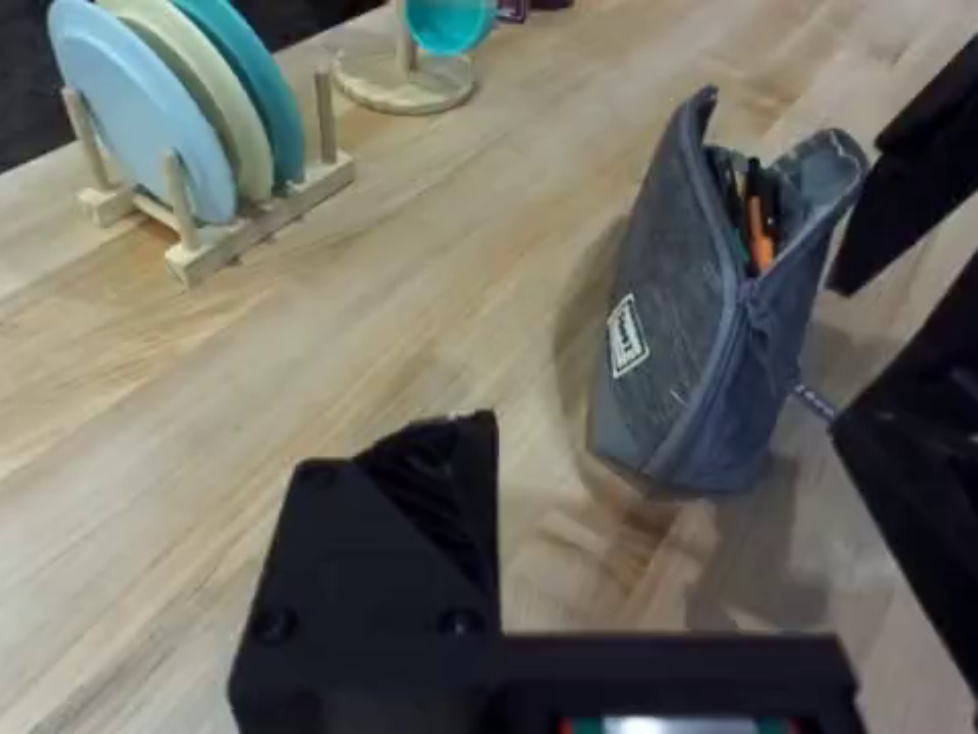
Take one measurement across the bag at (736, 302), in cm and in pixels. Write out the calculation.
True size ≈ 9.4 cm
Endpoints: (616, 263), (806, 325)
Size in the image = √((806 - 616)² + (325 - 263)²) = 200 px
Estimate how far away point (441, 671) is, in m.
0.093
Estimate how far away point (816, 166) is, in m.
0.397
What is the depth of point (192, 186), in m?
0.350
